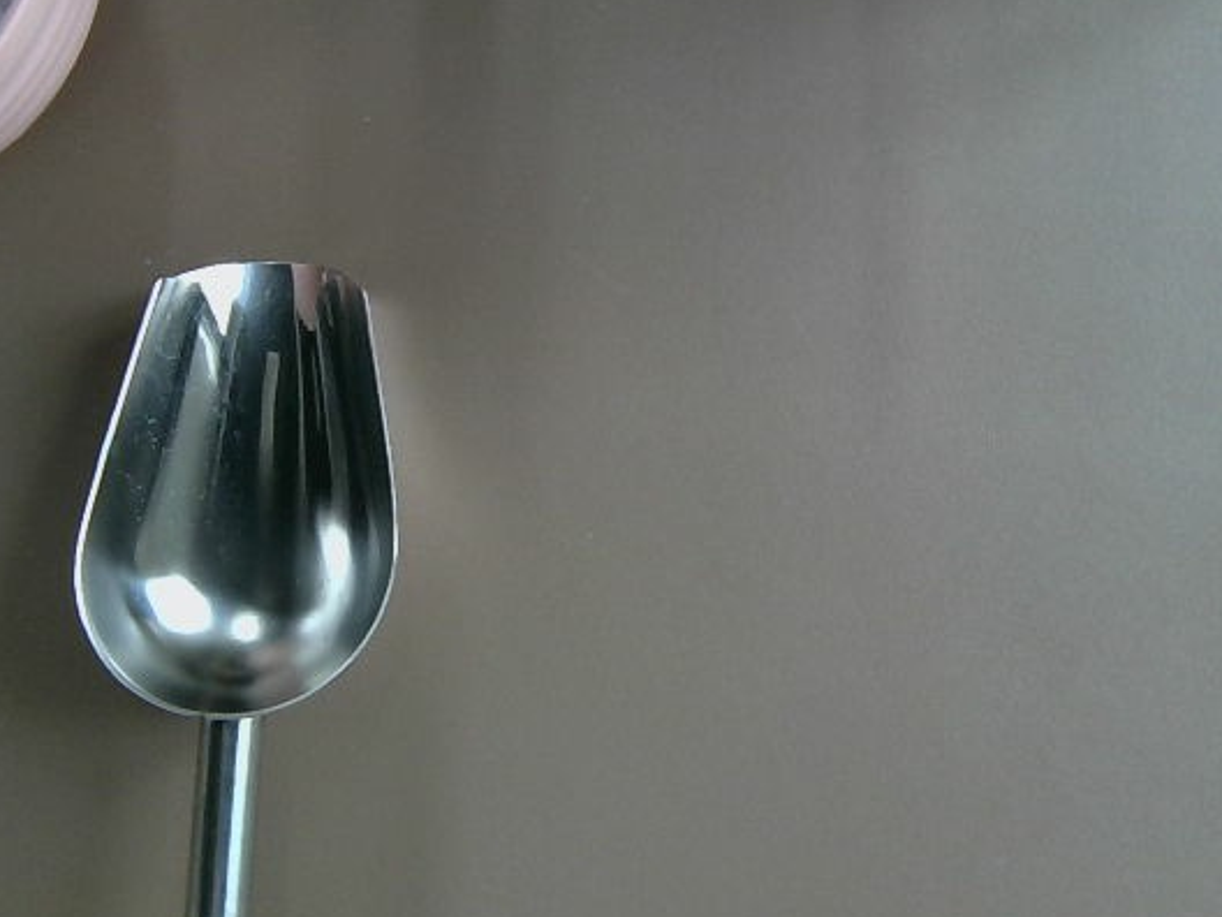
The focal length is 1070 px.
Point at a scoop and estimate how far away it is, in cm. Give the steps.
Pixel: (237, 547)
Edges: (74, 578), (356, 653)
Apparent size = sqrt((356 - 74)**2 + (653 - 578)**2) = 292 px
Real size ~ 8.8 cm
Distance = focal length * real size / apparent size = 1070 * 8.8 / 292 = 32.2 cm
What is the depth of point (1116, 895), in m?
0.35
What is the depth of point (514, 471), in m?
0.36
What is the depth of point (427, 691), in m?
0.36
